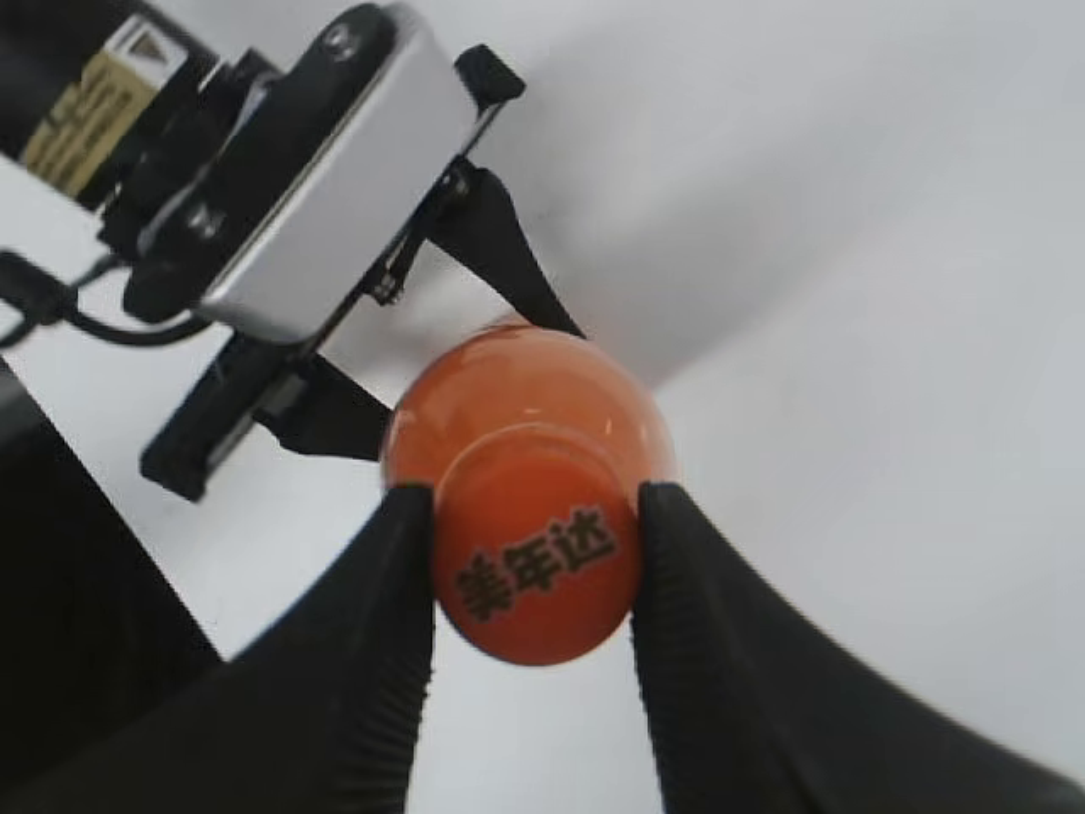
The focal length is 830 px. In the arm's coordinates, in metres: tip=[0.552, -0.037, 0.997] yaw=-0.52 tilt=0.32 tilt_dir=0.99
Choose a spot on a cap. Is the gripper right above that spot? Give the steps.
Cap: at (538, 568)
Where the gripper would land: (538, 550)
Gap right in the image ≈ 0.000 m
Gap up in the image ≈ 0.001 m
Image right, in the arm's axes = (cos(yaw), sin(yaw)) = (cos(-0.52), sin(-0.52)) = (0.868, -0.497)
Image up, in the arm's axes = (-sin(yaw), cos(yaw)) = (0.497, 0.868)
Move = gap right * image right + gap up * image up = 0.000 * (0.868, -0.497) + 0.001 * (0.497, 0.868) = (0.000, 0.001) m
New position = tip + move = (0.552, -0.037) + (0.000, 0.001) = (0.552, -0.036) m
Length of the move = sqrt(0.000^2 + 0.001^2) = 0.001 m
Lined up (within 0.02 m)? 0.001 < 0.02, so yes
